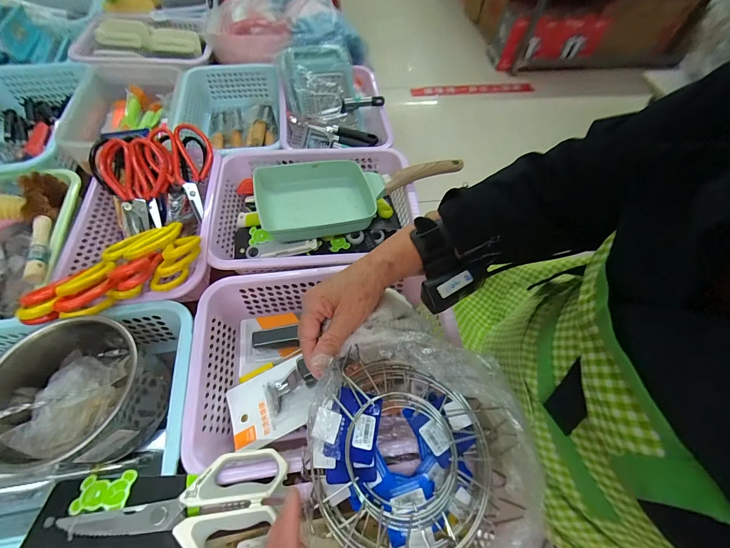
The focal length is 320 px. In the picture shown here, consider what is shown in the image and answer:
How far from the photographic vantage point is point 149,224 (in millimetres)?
568

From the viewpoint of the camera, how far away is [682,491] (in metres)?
0.168

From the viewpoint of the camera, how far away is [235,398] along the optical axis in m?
0.433

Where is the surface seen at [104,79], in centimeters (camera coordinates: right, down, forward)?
(-60.8, -45.5, 75.9)

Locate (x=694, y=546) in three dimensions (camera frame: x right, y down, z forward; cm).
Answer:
(18.7, 15.4, 18.4)

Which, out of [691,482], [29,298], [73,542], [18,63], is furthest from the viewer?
[18,63]

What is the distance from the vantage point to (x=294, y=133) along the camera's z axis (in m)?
0.661

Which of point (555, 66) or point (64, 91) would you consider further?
point (555, 66)

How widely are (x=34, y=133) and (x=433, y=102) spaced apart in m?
1.602

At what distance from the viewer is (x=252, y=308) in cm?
50.1

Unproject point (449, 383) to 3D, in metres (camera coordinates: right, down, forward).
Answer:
(0.084, 0.107, 0.320)

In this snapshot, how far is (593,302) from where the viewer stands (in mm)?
233

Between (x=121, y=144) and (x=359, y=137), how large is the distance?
1.397 feet

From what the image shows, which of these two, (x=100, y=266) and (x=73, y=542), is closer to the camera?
(x=73, y=542)

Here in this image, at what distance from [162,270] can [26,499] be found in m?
0.318

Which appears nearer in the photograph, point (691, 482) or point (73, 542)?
point (691, 482)

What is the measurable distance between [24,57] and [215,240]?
27.55 inches

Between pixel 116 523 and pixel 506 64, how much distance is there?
8.259ft

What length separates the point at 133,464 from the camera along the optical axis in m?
0.399

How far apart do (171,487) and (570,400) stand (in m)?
0.396

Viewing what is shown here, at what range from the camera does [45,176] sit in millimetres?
535

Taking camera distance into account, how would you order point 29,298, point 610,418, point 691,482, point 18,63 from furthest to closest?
point 18,63 > point 29,298 > point 610,418 > point 691,482

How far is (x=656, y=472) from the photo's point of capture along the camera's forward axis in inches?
7.22
